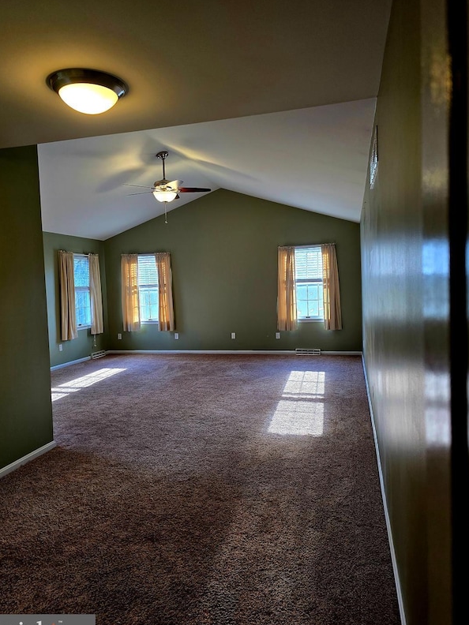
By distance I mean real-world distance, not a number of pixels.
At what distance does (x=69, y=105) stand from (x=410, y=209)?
1.79 metres

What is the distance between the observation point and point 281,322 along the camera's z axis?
26.0ft

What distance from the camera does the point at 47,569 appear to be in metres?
1.97

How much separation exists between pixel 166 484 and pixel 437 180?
259 centimetres

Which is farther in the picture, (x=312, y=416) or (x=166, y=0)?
(x=312, y=416)

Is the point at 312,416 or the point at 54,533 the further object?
the point at 312,416

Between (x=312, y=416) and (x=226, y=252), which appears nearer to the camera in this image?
(x=312, y=416)

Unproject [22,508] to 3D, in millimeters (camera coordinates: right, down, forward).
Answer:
(-1298, 1202, 2566)

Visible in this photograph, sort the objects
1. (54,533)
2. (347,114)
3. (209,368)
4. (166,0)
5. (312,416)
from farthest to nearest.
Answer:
(209,368) > (312,416) > (347,114) > (54,533) > (166,0)

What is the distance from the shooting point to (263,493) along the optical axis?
2624 millimetres

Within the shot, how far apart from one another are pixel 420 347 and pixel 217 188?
747 cm

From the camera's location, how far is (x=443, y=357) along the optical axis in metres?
0.78

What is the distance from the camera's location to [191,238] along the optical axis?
8.38 metres

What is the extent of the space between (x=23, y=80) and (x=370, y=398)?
12.5 feet

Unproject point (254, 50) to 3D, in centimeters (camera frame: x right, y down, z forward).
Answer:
(9, -116, 184)

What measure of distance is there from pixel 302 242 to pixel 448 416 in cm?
735

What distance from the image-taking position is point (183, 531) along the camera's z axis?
2236mm

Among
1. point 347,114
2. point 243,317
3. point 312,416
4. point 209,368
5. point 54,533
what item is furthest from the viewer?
point 243,317

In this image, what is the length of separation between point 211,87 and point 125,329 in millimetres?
7051

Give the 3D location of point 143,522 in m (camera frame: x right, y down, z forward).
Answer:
(-0.51, 1.18, 2.34)

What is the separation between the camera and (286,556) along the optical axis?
1991mm

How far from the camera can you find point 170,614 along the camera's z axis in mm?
1663

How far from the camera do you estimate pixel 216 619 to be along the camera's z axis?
5.34ft
